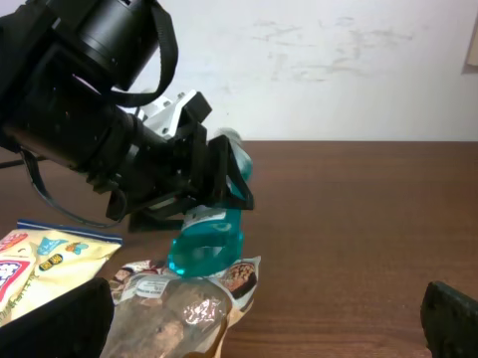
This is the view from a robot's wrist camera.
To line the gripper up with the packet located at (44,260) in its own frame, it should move 207 mm left and 122 mm down.
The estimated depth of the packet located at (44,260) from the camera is 297 mm.
